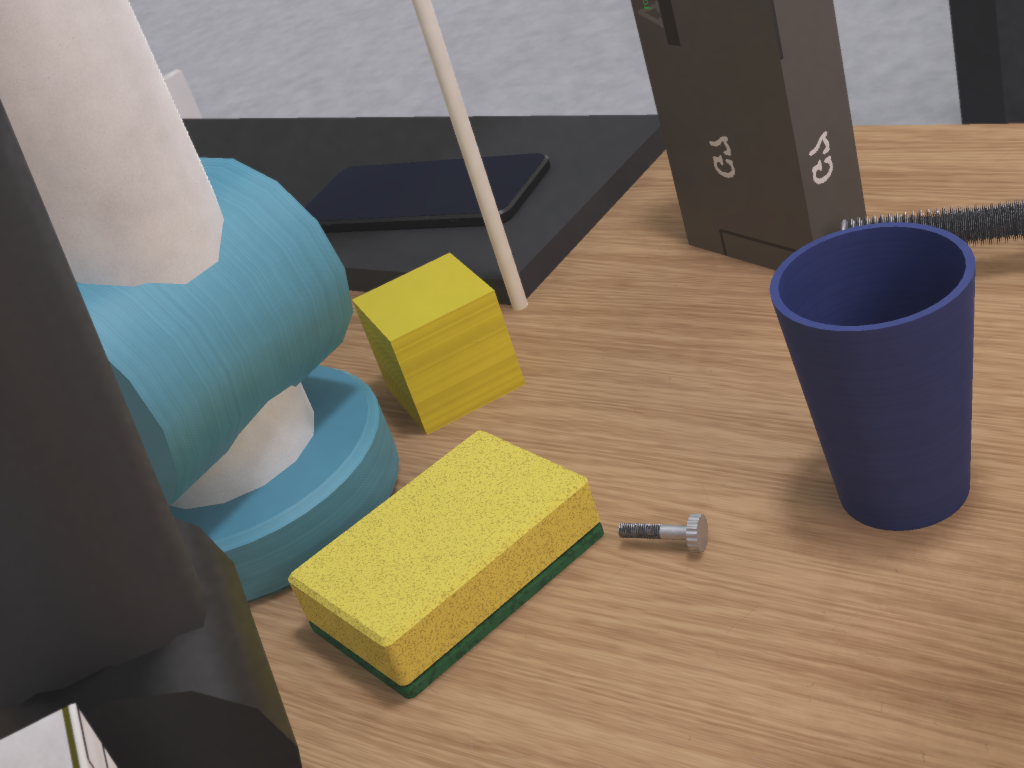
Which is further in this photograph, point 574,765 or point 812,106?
point 812,106

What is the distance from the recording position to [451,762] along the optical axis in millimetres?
462

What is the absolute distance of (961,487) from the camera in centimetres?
48.8

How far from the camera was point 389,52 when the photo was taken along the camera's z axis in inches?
153.56

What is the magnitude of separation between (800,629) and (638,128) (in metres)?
0.412

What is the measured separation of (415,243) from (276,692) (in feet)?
1.519

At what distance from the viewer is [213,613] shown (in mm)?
328

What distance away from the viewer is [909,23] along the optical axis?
3.049m

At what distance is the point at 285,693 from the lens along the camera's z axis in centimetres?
51.3

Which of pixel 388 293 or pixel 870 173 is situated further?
pixel 870 173

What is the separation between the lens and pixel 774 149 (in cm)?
61.4

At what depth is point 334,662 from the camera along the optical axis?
1.704 feet

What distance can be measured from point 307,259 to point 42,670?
0.288m

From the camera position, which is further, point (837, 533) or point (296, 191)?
point (296, 191)

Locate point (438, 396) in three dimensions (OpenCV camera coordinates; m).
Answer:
(-0.034, 0.006, 0.624)

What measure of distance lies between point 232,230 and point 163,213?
1.48 inches

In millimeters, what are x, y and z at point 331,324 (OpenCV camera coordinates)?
(-76, -25, 575)
